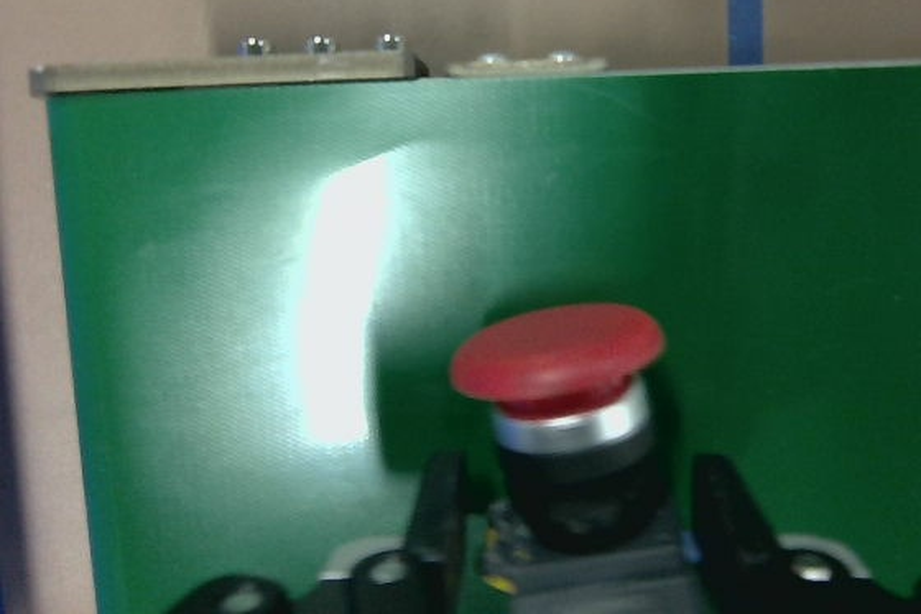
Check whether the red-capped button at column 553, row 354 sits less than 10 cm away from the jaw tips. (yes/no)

Yes.

